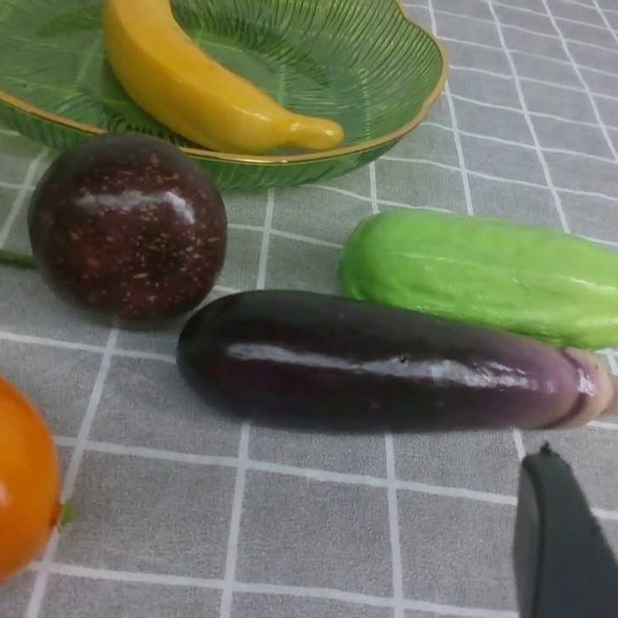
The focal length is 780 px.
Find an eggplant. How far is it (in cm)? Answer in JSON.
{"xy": [381, 360], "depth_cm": 24.2}
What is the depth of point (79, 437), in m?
0.24
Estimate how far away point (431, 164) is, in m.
0.40
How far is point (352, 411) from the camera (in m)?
0.24
